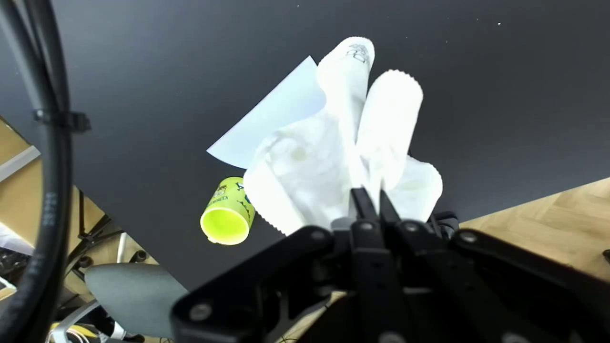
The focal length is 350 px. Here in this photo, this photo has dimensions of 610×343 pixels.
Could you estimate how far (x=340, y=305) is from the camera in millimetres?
91

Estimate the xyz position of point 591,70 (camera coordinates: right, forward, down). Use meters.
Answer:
(0.408, 0.502, -0.147)

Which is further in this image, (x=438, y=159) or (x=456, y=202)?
(x=456, y=202)

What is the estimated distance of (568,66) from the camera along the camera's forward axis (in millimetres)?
501

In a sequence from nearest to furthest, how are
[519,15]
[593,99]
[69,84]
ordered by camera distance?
[519,15], [593,99], [69,84]

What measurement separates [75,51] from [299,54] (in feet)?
1.189

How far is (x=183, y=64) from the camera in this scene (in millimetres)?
555

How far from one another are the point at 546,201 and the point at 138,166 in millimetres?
1619

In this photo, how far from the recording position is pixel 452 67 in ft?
1.695

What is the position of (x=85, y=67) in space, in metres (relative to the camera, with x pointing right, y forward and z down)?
(-0.363, 0.575, -0.174)

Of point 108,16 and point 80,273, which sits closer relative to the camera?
point 108,16

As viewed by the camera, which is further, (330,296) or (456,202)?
(456,202)

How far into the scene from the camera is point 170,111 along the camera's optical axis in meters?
0.604

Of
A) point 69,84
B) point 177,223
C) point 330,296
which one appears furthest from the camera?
point 177,223

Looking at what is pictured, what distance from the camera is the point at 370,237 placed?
122 mm

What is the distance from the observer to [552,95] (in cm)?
52.5

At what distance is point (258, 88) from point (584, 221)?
5.552 ft

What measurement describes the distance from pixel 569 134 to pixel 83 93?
0.807 meters

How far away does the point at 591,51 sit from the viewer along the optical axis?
0.487m

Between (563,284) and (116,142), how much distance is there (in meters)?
0.703

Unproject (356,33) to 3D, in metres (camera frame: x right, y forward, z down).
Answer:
(0.071, 0.503, -0.201)

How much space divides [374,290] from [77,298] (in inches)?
100.25

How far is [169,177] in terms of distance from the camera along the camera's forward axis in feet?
2.249
